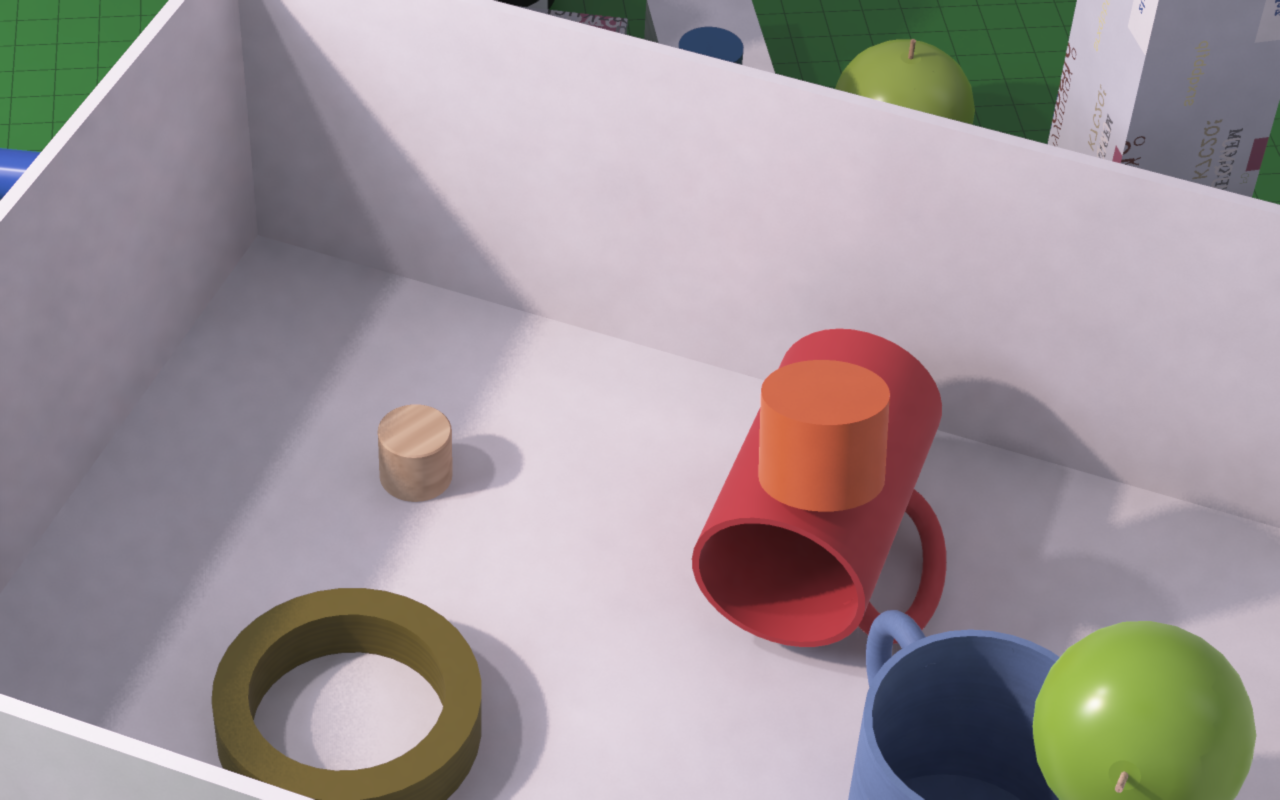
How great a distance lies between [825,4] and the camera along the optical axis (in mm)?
1354

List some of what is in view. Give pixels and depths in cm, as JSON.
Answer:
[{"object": "mug", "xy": [792, 568], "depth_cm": 105.3}]

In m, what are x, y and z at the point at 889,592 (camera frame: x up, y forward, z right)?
(-0.080, 1.066, 0.104)

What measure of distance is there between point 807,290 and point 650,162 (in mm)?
88

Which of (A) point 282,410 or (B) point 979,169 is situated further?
(A) point 282,410

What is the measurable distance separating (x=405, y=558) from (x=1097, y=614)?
0.289 metres

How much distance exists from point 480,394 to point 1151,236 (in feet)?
1.003

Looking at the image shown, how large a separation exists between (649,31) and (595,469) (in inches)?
11.30

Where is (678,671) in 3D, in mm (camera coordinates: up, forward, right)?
(-110, 1031, 16)

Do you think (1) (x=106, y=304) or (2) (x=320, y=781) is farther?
(1) (x=106, y=304)

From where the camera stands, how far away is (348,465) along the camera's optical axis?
1102mm

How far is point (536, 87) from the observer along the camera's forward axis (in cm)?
108.0

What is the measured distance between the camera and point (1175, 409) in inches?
42.36

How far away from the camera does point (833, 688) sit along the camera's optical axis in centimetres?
102.9

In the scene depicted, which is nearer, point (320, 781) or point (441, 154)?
point (320, 781)

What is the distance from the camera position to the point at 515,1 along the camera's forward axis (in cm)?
130.6

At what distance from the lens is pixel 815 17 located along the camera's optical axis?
134.6cm

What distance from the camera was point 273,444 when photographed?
1.109m
